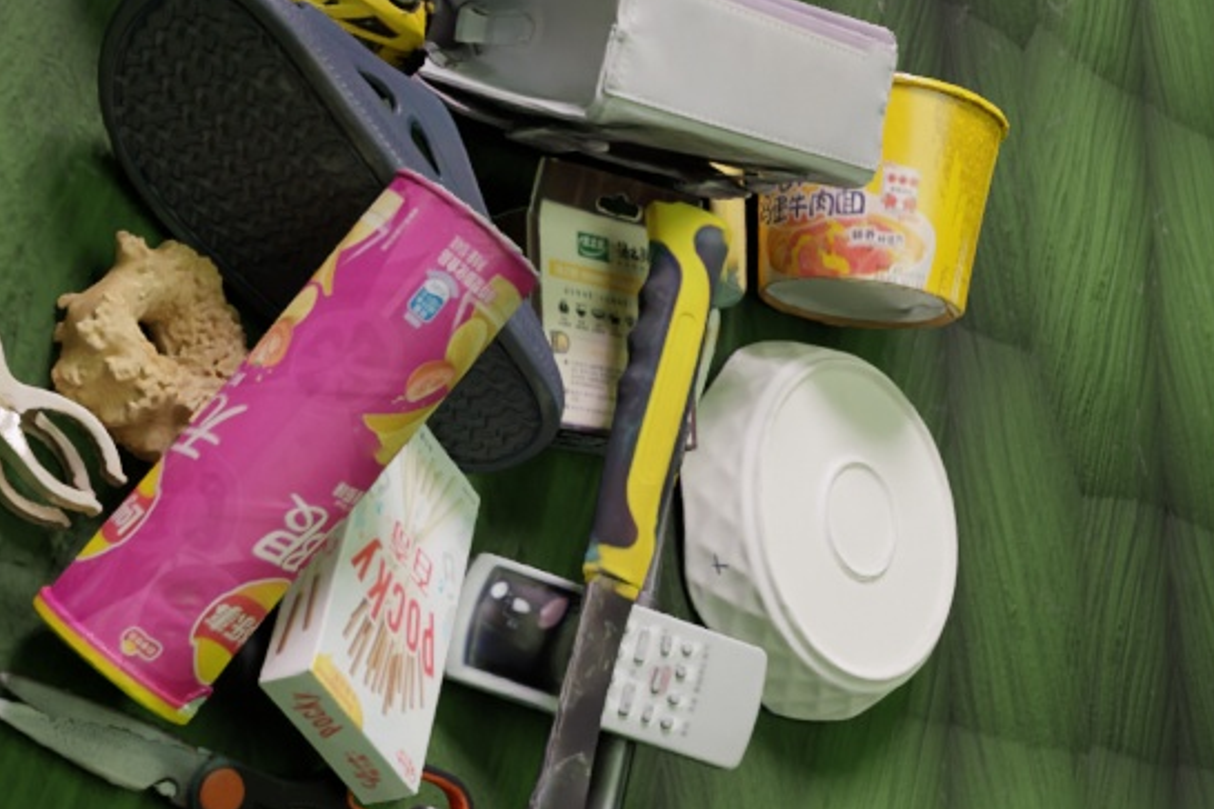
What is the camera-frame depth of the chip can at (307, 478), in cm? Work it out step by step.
Opposite edges: (486, 218), (100, 674)
Actual span across the view ≈ 22.1 cm
Apparent span = √((486 - 100)² + (674 - 218)²) = 597 px
Focal length ≈ 2040 px
Distance = focal length × actual span / apparent span = 2040 × 22.1 / 597 = 75.5 cm
